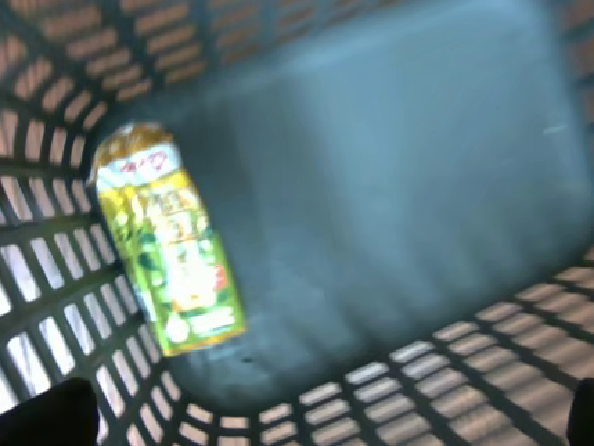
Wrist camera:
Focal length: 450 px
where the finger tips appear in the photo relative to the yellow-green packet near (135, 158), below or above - below
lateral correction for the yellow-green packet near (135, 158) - left
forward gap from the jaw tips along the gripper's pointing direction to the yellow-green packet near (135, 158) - 21.3 cm
